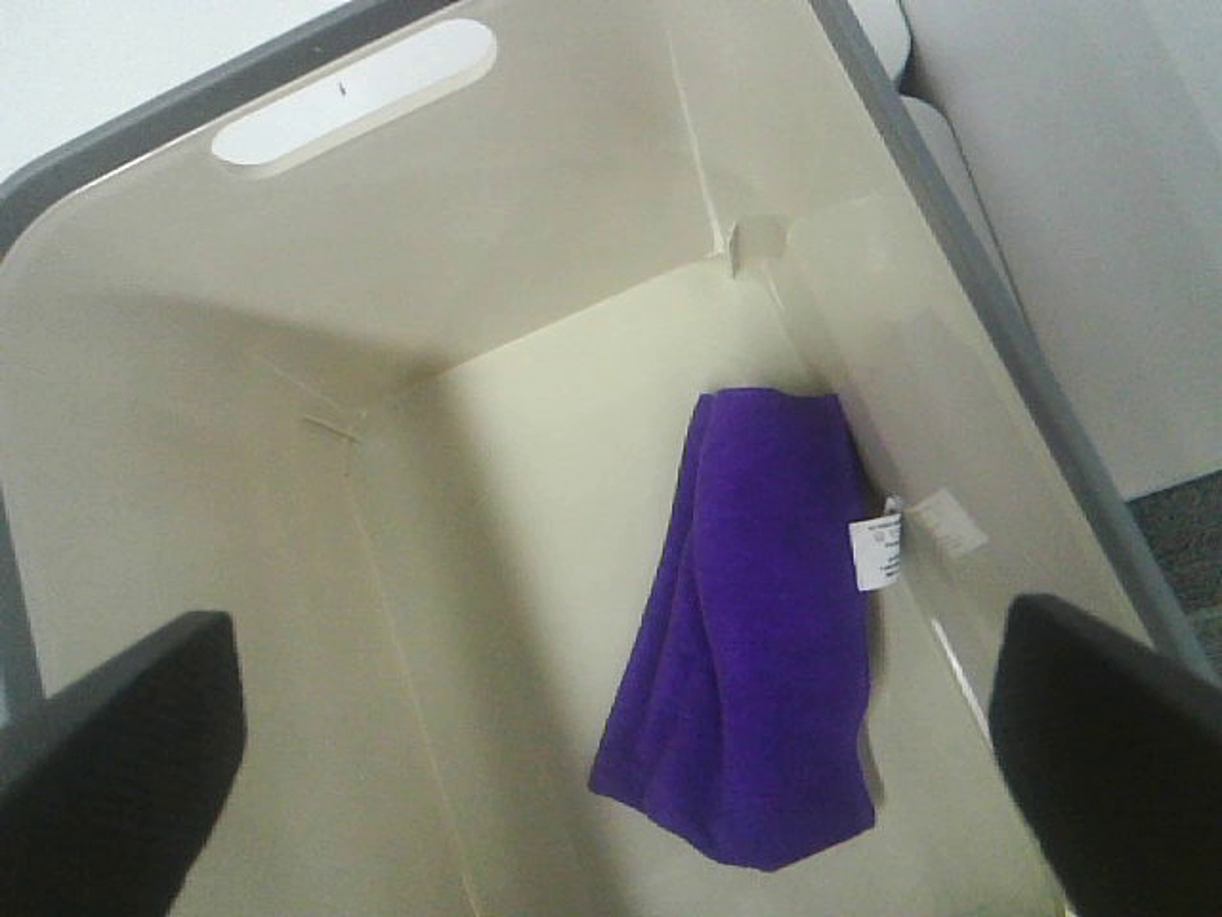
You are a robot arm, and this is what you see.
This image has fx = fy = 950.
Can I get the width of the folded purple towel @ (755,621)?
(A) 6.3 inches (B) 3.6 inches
B
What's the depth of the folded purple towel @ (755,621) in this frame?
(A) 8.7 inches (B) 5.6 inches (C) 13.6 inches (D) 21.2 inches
C
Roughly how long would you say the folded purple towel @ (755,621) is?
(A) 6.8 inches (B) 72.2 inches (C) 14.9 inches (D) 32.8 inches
A
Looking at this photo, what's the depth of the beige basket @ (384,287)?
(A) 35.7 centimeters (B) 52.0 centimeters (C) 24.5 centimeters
A
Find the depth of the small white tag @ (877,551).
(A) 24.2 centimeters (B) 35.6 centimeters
B
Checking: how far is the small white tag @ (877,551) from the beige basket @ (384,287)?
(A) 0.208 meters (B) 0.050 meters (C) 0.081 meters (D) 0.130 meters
A
